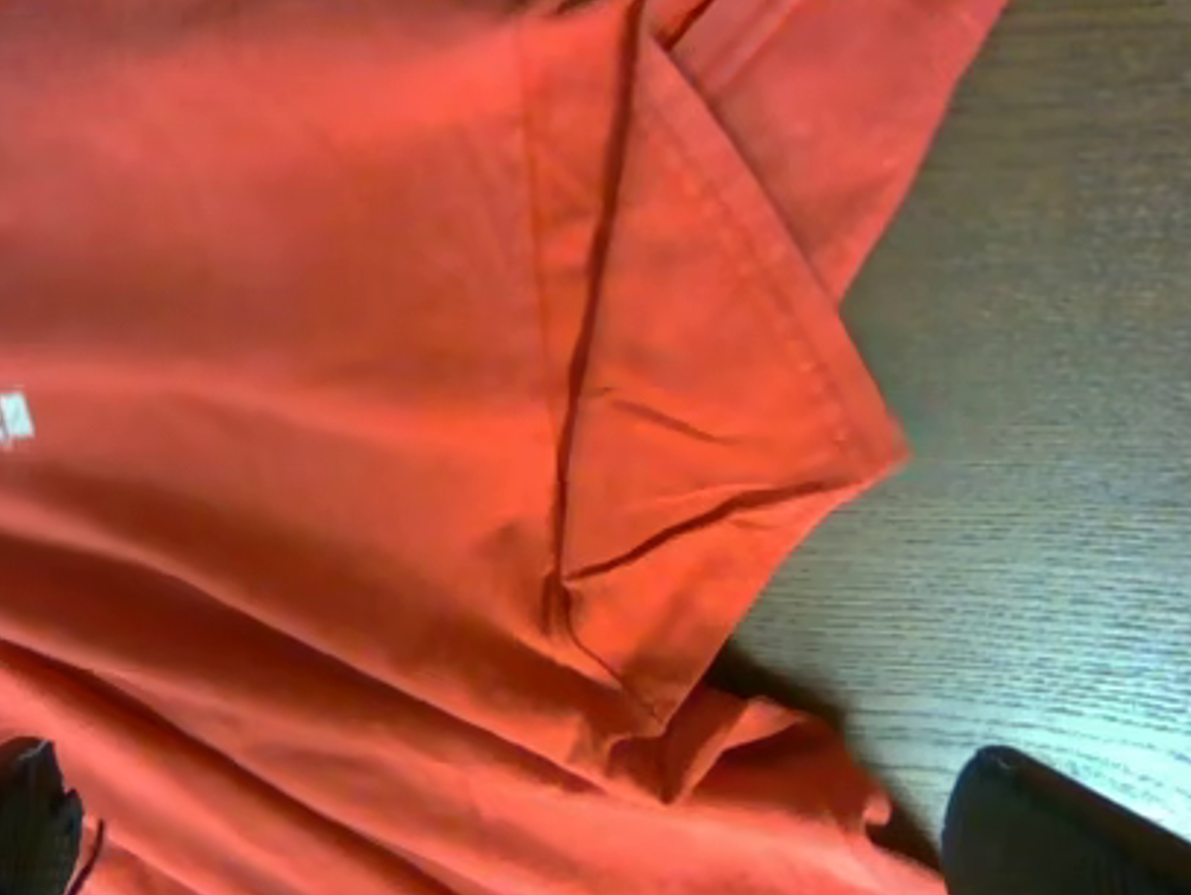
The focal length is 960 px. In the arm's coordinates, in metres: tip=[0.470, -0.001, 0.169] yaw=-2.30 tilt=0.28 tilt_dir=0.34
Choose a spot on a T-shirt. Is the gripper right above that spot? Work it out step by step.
T-shirt: pixel (239, 268)
Going straight down, the gripper lands at: (666, 394)
Error right in the picture ~ -0.124 m
Error up in the picture ~ 0.028 m
Picture right, in the arm's axes = (cos(yaw), sin(yaw)) = (cos(-2.30), sin(-2.30)) = (-0.666, -0.746)
Picture up, in the arm's axes = (-sin(yaw), cos(yaw)) = (0.746, -0.666)
Move = error right * picture right + error up * picture up = -0.124 * (-0.666, -0.746) + 0.028 * (0.746, -0.666) = (0.103, 0.074) m
New position = tip + move = (0.470, -0.001) + (0.103, 0.074) = (0.573, 0.073) m
Length of the move = sqrt(0.103**2 + 0.074**2) = 0.127 m
Lined up (within 0.02 m)? 0.127 >= 0.02, so no
